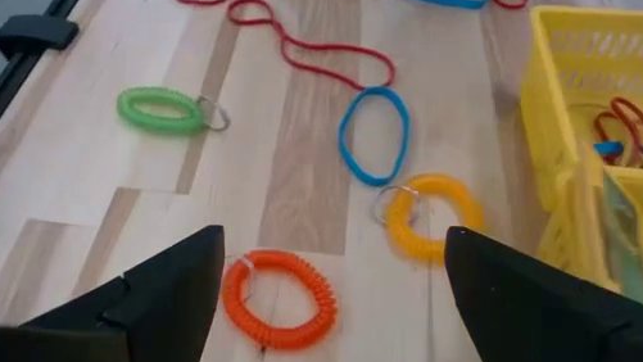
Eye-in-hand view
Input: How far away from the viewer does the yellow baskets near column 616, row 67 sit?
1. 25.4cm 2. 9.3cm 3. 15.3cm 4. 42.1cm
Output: 1. 25.4cm
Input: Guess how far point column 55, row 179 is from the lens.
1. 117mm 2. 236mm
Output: 2. 236mm
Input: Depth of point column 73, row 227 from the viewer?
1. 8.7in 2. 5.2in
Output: 1. 8.7in
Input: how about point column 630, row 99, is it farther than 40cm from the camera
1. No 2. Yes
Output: 1. No
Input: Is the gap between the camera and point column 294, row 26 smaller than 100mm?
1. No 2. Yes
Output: 1. No
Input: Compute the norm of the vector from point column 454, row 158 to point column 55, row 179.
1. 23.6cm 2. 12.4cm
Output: 1. 23.6cm
